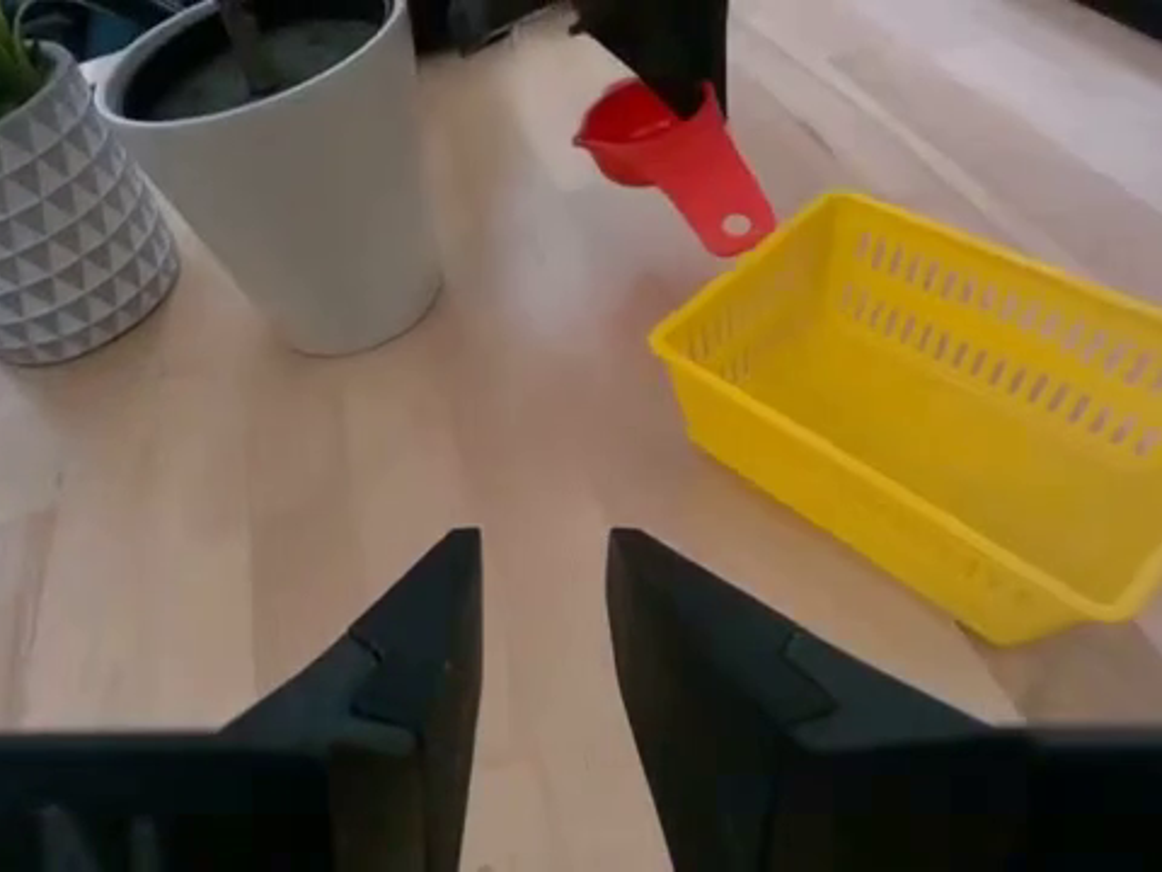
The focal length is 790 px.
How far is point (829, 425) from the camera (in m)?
0.31
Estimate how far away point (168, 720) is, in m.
0.28
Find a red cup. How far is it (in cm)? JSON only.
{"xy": [671, 158], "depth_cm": 35.4}
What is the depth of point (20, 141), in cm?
35.8
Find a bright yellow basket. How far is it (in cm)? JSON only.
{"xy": [969, 437], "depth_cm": 29.3}
